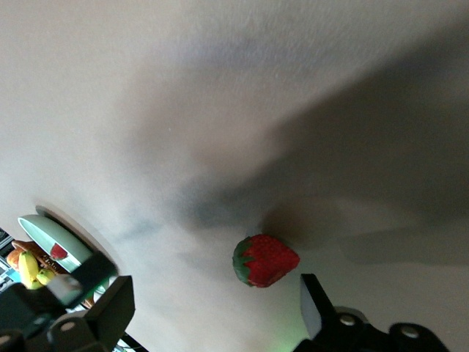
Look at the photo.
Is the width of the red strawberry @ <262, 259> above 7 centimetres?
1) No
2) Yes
1) No
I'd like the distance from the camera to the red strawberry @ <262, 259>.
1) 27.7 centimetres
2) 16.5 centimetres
2) 16.5 centimetres
